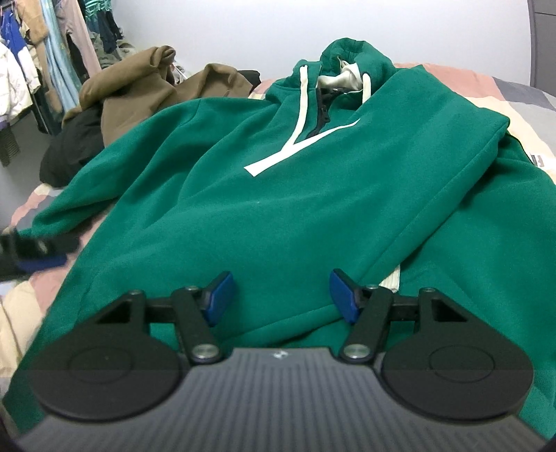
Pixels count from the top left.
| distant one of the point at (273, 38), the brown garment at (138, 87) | point at (273, 38) |
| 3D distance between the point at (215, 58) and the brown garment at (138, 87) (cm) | 133.5 |
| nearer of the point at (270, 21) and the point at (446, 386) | point at (446, 386) |
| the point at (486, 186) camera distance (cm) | 16.5 |
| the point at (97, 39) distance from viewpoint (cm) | 106.3 |
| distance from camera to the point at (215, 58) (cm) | 153.2 |
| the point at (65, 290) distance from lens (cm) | 18.4 |
